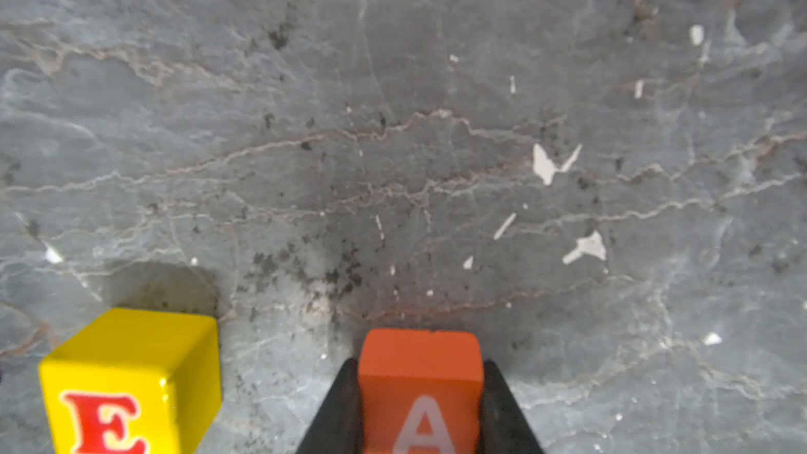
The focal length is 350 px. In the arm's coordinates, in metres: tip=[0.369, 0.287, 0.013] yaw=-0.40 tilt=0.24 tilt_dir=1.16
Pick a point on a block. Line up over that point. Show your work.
Block: pixel (420, 404)
Spot straight below the gripper: (428, 375)
Gap right in the image ≈ -0.002 m
Gap up in the image ≈ 0.004 m
Image right, in the arm's axes = (cos(yaw), sin(yaw)) = (cos(-0.40), sin(-0.40)) = (0.921, -0.389)
Image up, in the arm's axes = (-sin(yaw), cos(yaw)) = (0.389, 0.921)
Move = gap right · image right + gap up · image up = -0.002 · (0.921, -0.389) + 0.004 · (0.389, 0.921) = (0.000, 0.004) m
Target = tip + move = (0.369, 0.287) + (0.000, 0.004) = (0.369, 0.291) m
Length of the move = √(0.000² + 0.004²) = 0.004 m
Already lined up (within 0.02 m)? 0.004 < 0.02, so yes
